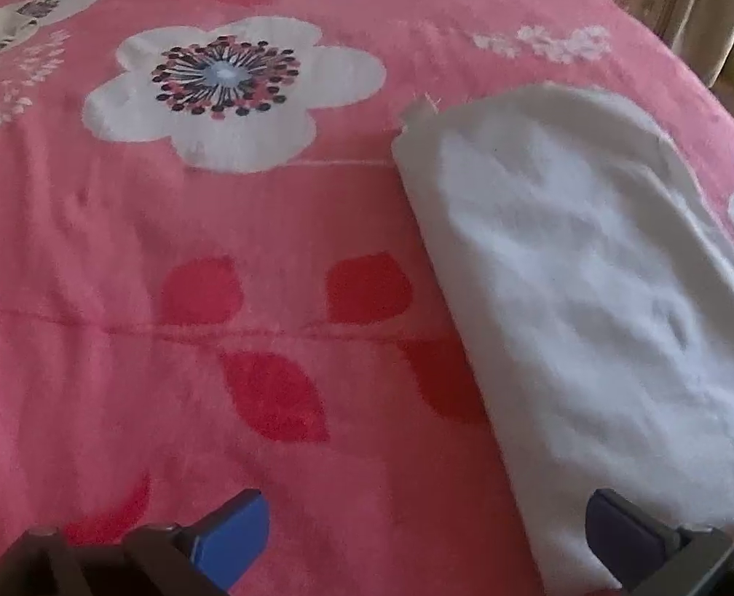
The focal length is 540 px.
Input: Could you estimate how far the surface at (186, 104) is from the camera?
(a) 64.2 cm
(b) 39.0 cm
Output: (b) 39.0 cm
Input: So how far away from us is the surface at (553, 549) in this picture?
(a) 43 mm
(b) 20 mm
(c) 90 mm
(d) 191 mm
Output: (d) 191 mm
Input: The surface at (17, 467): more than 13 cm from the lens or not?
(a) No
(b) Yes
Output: (b) Yes
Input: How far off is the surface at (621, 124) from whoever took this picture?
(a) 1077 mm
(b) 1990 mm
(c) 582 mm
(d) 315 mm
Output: (d) 315 mm
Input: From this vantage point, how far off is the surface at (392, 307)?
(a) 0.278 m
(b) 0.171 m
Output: (a) 0.278 m
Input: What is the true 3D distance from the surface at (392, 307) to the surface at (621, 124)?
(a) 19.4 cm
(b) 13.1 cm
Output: (a) 19.4 cm
